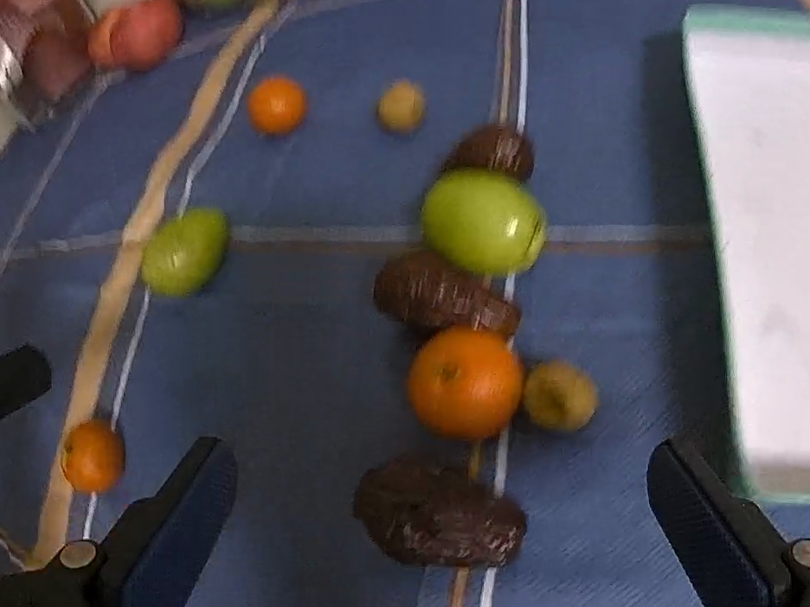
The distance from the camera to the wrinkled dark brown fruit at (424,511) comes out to 152 mm.
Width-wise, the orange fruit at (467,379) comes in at 38 mm.
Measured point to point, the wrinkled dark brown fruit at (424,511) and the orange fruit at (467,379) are 44 mm apart.
